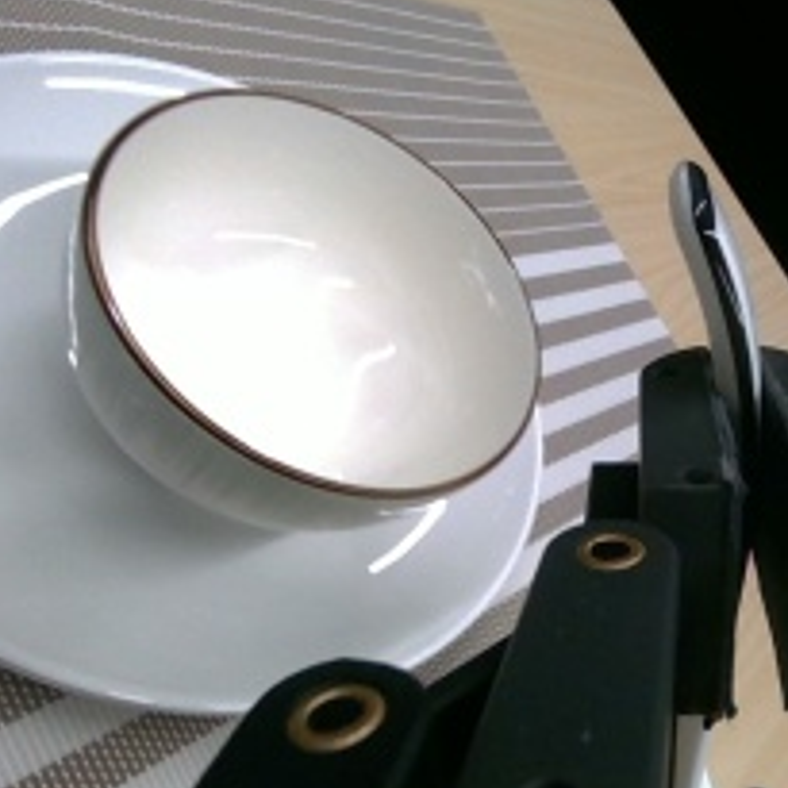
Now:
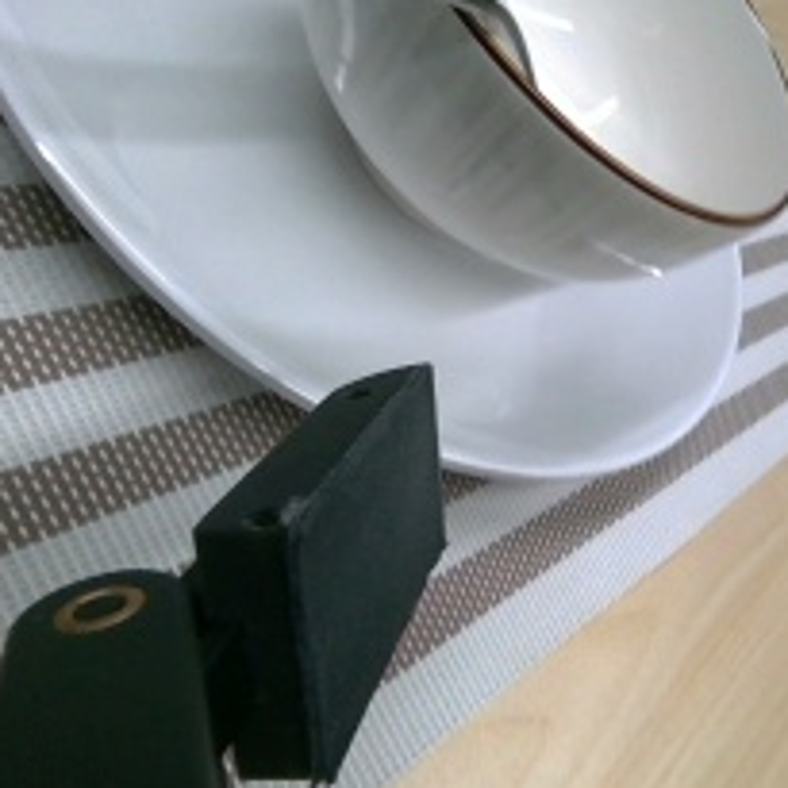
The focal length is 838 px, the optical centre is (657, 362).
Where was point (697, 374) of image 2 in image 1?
[472, 579]
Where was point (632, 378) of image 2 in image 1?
[402, 592]
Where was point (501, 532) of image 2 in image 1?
hidden
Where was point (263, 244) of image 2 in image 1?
[18, 531]
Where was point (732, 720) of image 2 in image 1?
out of view
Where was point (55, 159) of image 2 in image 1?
out of view
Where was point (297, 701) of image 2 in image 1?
on the gripper
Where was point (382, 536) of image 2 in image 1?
on the gripper
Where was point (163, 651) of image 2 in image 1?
on the gripper
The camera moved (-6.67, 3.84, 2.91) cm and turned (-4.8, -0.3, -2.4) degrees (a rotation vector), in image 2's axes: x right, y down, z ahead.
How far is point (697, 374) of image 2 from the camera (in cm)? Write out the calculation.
Match in image 1: (472, 579)
Lens distortion: small
Corrected for the turn = (472, 579) rotated by (4.8, 0.3, 2.4) degrees = (472, 498)
Parallax in x = 472 − 697 = -225 px
Pixels from centre = 472 − 657 = -185 px
Depth = (focal length × move right − pixels from centre × move ahead) ÷ parallax = (838 × (-6.67) − (-185) × 2.91) ÷ (-225) = (-5589.46 − (-538.35)) ÷ (-225) = -5051.11 ÷ (-225) = 22.4 cm
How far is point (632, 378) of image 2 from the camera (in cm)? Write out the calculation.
Match in image 1: (402, 592)
Lens distortion: small
Corrected for the turn = (402, 592) rotated by (4.8, 0.3, 2.4) degrees = (404, 507)
Parallax in x = 404 − 632 = -228 px
Pixels from centre = 404 − 657 = -253 px
Depth = (focal length × move right − pixels from centre × move ahead) ÷ parallax = (838 × (-6.67) − (-253) × 2.91) ÷ (-228) = (-5589.46 − (-736.23)) ÷ (-228) = -4853.23 ÷ (-228) = 21.3 cm
